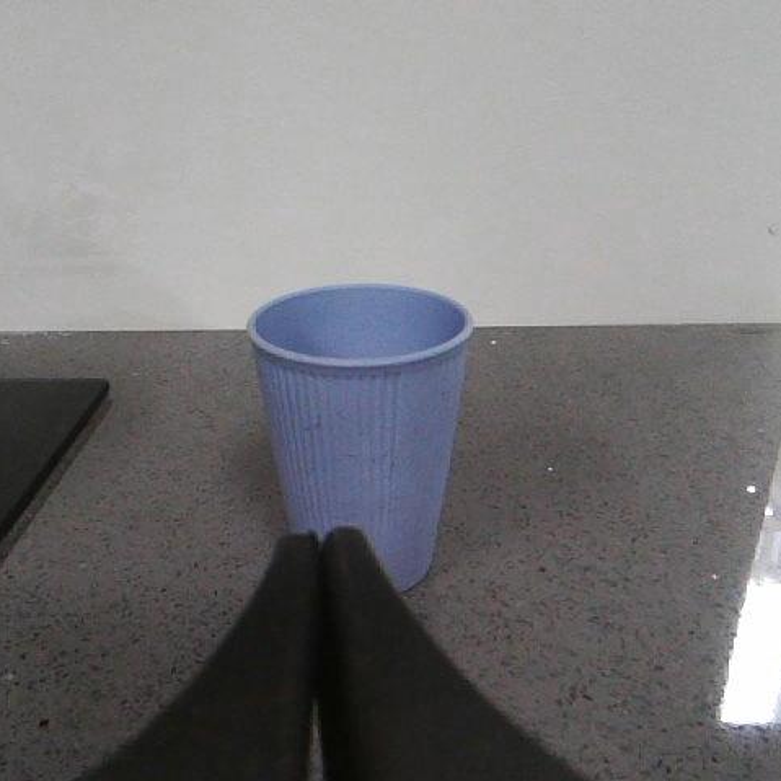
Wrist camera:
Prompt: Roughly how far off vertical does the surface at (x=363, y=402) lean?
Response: roughly 6°

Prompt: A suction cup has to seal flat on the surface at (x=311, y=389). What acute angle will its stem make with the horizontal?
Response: roughly 6°

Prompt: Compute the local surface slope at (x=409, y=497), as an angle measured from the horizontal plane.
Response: roughly 82°

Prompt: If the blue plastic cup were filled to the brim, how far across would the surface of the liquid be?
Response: roughly 7.8 cm

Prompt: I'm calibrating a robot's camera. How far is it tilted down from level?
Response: roughly 26°

